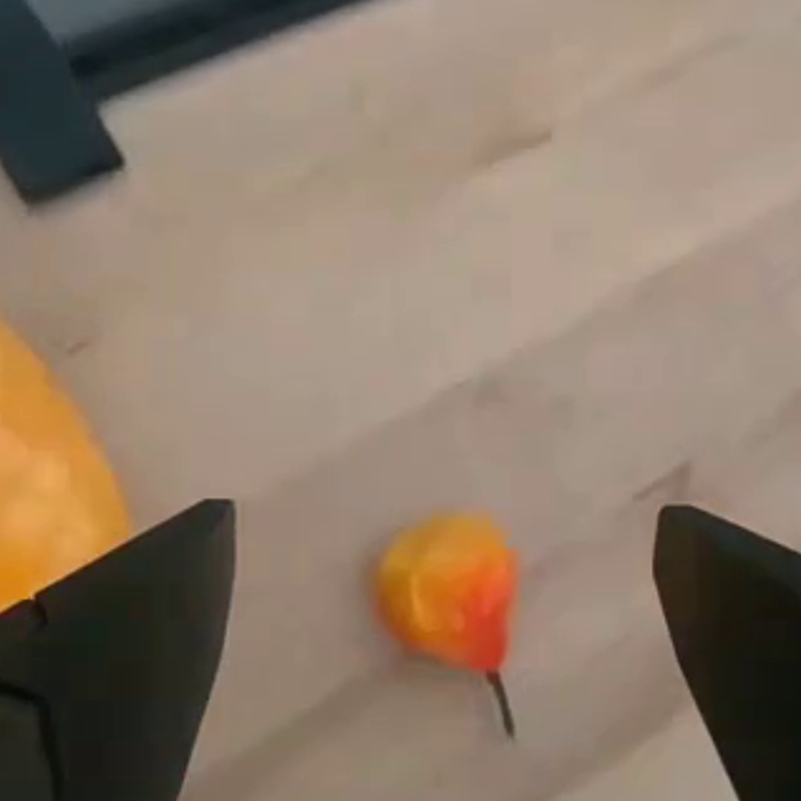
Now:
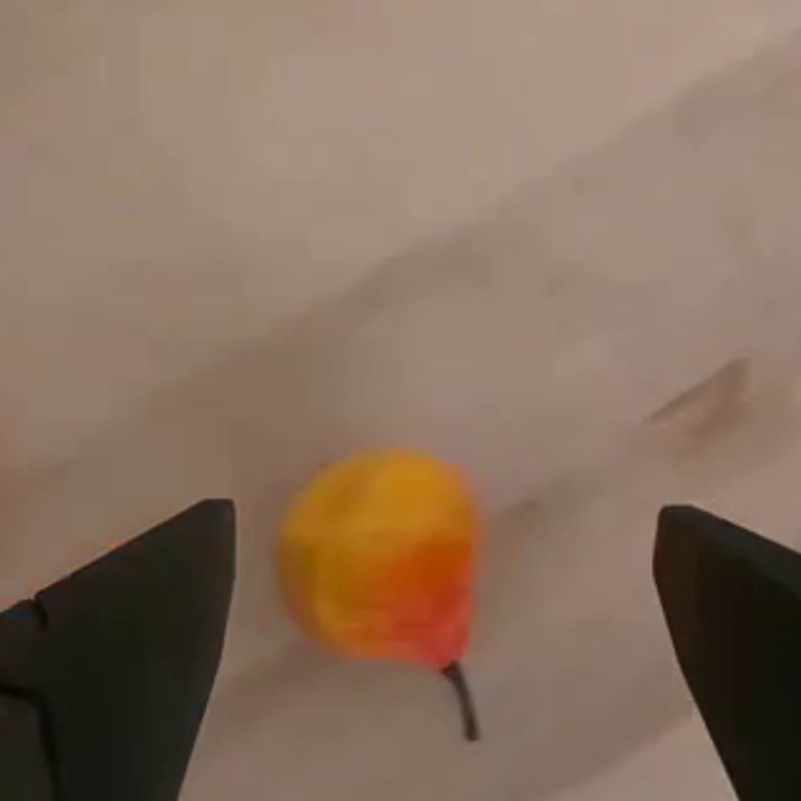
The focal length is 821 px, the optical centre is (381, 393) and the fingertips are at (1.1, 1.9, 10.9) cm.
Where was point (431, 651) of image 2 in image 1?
[483, 660]
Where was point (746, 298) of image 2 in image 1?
[687, 419]
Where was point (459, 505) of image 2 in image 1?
[503, 546]
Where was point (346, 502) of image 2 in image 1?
[426, 543]
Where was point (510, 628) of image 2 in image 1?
[535, 650]
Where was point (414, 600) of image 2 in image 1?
[472, 618]
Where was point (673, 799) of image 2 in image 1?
[664, 790]
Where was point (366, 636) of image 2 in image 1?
[441, 636]
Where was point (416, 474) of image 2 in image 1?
[474, 522]
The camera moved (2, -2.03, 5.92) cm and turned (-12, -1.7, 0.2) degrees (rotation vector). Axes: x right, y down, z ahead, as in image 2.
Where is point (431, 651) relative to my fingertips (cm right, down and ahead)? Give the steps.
In image 1: (483, 660)
Lens distortion: small
Without the rotation = (483, 660) rotated by (12, 1.7, -0.2) degrees = (503, 480)
Parallax in y = 480 − 651 = -171 px
Pixels from centre = 480 − 393 = 87 px
Depth = (focal length × move down − pixels from centre × move ahead) / parallax = (821 × (-2.03) − 87 × 5.92) / (-171) = (-1666.63 − 515.04) / (-171) = -2181.67 / (-171) = 12.8 cm
Right of the camera = (x − centre x) × depth / focal length = (431 − 381) × 12.8 / 821 = 0.8 cm
Down from the camera = (y − centre y) × depth / focal length = (651 − 393) × 12.8 / 821 = 4.0 cm
From the fingertips = (right, down, depth) − fingertips = (0.8, 4.0, 12.8) − (1.1, 1.9, 10.9) = (-0.3, 2.1, 1.9) cm
If I closed now, would that point be between the fingertips? no
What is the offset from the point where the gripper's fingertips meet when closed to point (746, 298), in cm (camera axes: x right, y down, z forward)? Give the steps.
In image 1: (687, 419)
Lens distortion: small
Without the rotation = (687, 419) rotated by (12, 1.7, -0.2) degrees = (720, 244)
Parallax in y = 244 − 298 = -54 px
Pixels from centre = 244 − 393 = -149 px
Depth = (focal length × move down − pixels from centre × move ahead) / parallax = (821 × (-2.03) − (-149) × 5.92) / (-54) = (-1666.63 − (-882.08)) / (-54) = -784.55 / (-54) = 14.5 cm
Right of the camera = (x − centre x) × depth / focal length = (746 − 381) × 14.5 / 821 = 6.4 cm
Down from the camera = (y − centre y) × depth / focal length = (298 − 393) × 14.5 / 821 = -1.7 cm
From the fingertips = (right, down, depth) − fingertips = (6.4, -1.7, 14.5) − (1.1, 1.9, 10.9) = (5.3, -3.6, 3.6) cm
If I closed now, would that point be between the fingertips? no
